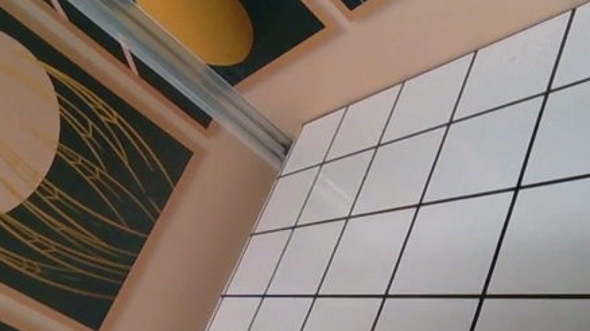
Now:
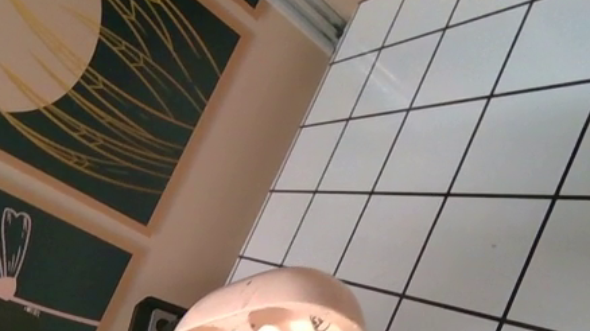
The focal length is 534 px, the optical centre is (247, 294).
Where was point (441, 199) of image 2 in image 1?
[379, 301]
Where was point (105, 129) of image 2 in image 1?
[59, 237]
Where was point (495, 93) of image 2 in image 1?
[423, 202]
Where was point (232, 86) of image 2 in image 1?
[185, 198]
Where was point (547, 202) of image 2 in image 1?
[476, 301]
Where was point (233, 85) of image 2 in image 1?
[186, 196]
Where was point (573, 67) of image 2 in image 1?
[488, 179]
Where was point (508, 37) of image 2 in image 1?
[431, 153]
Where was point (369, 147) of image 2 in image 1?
[313, 252]
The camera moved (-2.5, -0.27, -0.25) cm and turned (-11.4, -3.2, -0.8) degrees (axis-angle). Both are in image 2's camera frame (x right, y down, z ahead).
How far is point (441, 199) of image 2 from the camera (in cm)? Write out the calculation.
Match in image 1: (379, 301)
Lens distortion: small
Without the rotation = (379, 301) rotated by (11.4, 3.2, 0.8) degrees = (414, 195)
Parallax in x = 414 - 441 = -27 px
Pixels from centre = 414 - 247 = 167 px
Depth = (focal length * move right - pixels from centre * move ahead) / parallax = (534 * (-2.5) - 167 * (-0.25)) / (-27) = (-1335 - (-41.75)) / (-27) = -1293.25 / (-27) = 47.9 cm
